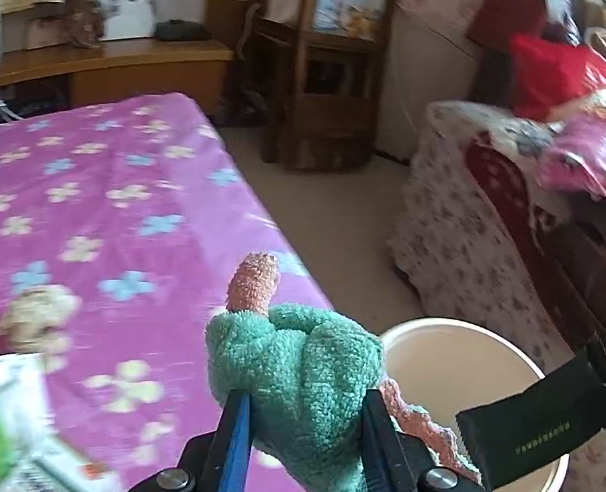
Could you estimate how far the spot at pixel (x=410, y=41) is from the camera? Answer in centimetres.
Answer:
144.6 cm
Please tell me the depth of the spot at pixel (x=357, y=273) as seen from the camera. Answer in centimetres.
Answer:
110.9 cm
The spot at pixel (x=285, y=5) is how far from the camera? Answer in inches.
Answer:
52.0 in
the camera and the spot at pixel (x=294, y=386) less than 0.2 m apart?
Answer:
Yes
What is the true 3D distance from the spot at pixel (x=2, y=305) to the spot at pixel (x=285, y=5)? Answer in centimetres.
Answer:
140.7 cm
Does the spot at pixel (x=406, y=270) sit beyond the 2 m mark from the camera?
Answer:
No
